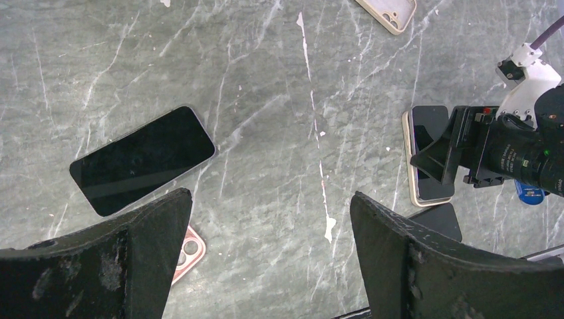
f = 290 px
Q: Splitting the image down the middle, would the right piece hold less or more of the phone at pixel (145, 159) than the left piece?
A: less
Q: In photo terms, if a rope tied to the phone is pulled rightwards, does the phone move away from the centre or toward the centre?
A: toward the centre
